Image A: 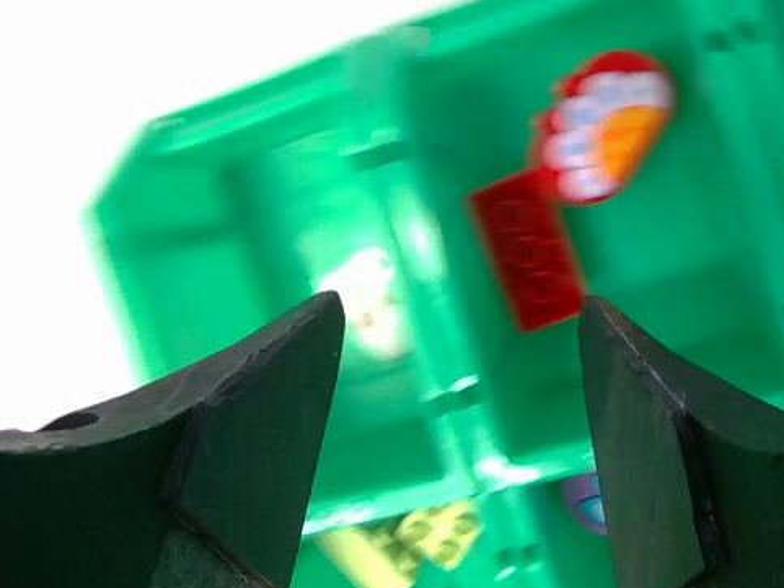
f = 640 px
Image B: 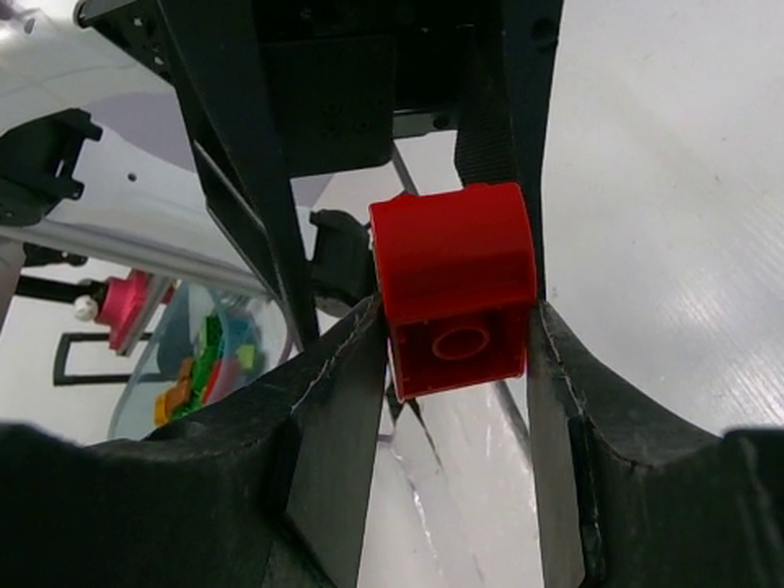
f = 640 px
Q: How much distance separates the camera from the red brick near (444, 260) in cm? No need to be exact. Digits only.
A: 13
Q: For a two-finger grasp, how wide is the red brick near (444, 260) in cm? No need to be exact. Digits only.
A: 3
